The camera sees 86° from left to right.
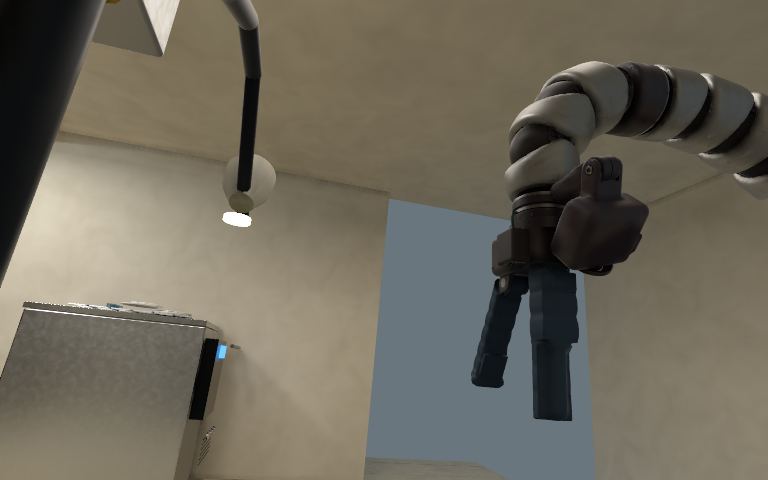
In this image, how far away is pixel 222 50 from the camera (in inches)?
127.15

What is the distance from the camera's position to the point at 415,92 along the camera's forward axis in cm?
351.2

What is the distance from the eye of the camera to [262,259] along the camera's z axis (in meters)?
4.891

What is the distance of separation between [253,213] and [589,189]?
16.346 ft

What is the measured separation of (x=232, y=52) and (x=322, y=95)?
2.616 ft

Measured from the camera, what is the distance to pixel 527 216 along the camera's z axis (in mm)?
425

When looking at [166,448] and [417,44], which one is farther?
[166,448]

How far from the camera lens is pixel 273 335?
4.694 meters

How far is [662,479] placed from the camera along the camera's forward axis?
4435mm

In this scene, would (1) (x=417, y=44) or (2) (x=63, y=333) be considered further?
(2) (x=63, y=333)

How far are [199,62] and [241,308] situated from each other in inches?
102.38

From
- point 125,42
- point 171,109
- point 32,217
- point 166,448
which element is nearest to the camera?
point 125,42

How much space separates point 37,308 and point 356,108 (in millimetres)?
3225

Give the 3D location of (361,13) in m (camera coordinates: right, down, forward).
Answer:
(-0.152, -1.533, 2.773)

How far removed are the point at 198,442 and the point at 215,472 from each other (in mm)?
349

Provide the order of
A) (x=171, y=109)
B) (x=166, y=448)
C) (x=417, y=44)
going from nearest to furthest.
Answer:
(x=417, y=44)
(x=166, y=448)
(x=171, y=109)

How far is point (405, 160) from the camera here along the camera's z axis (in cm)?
467.2

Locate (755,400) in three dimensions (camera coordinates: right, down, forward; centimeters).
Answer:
(335.7, 145.0, 370.3)

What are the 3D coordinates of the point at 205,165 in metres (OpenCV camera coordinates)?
(-2.188, -0.913, 5.023)

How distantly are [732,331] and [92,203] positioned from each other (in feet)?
22.330

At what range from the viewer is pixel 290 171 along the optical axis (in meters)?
5.210

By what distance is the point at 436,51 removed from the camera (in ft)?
9.980

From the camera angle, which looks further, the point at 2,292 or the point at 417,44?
the point at 2,292
